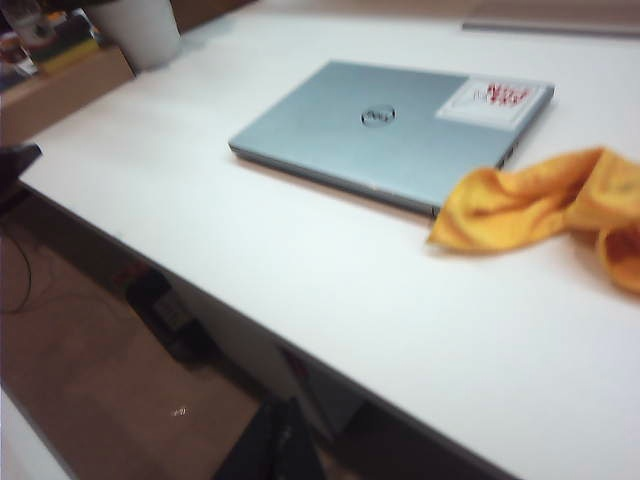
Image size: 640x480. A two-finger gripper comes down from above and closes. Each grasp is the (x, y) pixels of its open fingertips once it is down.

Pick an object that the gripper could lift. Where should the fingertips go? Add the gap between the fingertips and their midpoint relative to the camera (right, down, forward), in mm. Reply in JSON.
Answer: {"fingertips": [[444, 185], [496, 205]], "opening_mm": 53, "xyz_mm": [128, -38, 407]}

